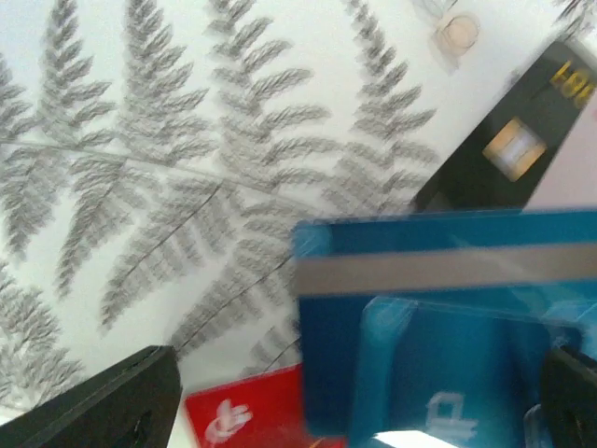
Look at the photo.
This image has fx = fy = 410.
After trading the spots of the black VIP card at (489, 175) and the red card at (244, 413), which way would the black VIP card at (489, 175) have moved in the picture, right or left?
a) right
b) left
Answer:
b) left
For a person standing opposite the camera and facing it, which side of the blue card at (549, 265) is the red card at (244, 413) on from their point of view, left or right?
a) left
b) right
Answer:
b) right
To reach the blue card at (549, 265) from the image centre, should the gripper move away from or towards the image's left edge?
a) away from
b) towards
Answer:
a) away from
